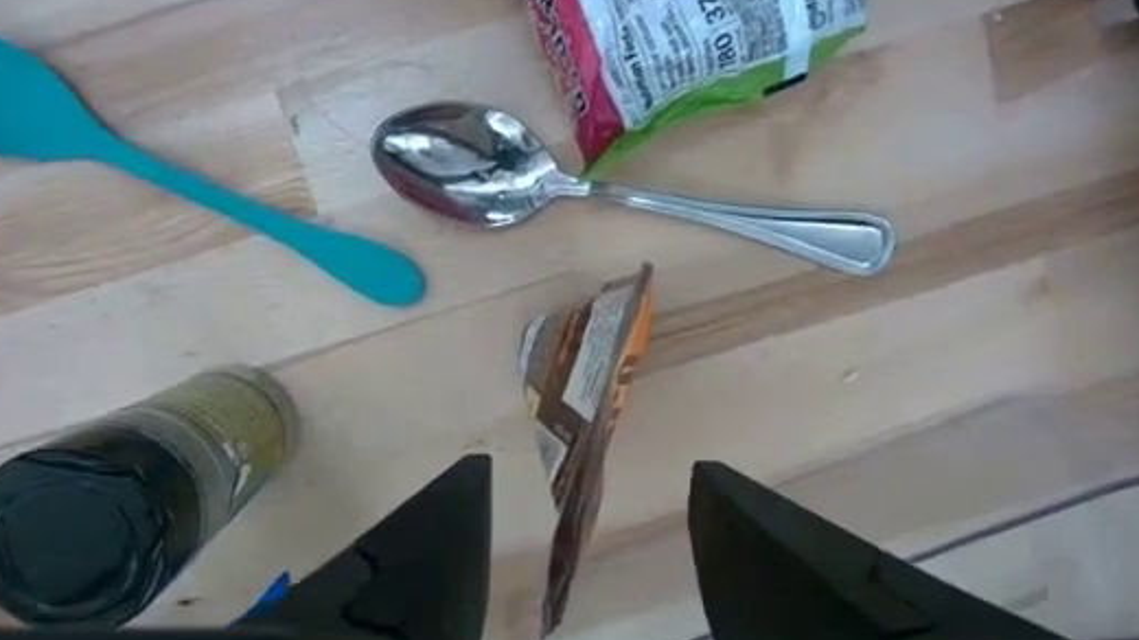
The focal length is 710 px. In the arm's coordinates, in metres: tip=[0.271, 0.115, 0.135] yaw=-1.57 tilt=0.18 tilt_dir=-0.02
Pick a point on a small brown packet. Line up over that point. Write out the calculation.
Small brown packet: at (583, 343)
Where the gripper would land: (564, 368)
Error right in the image ≈ 0.006 m
Error up in the image ≈ 0.008 m
Image right, in the arm's axes = (cos(yaw), sin(yaw)) = (cos(-1.57), sin(-1.57)) = (0.001, -1.000)
Image up, in the arm's axes = (-sin(yaw), cos(yaw)) = (1.000, 0.001)
Move = error right · image right + error up · image up = 0.006 · (0.001, -1.000) + 0.008 · (1.000, 0.001) = (0.008, -0.006) m
Target = tip + move = (0.271, 0.115) + (0.008, -0.006) = (0.279, 0.109) m
Distance to move = √(0.008² + (-0.006)²) = 0.010 m
Already lined up (within 0.02 m)? 0.010 < 0.02, so yes
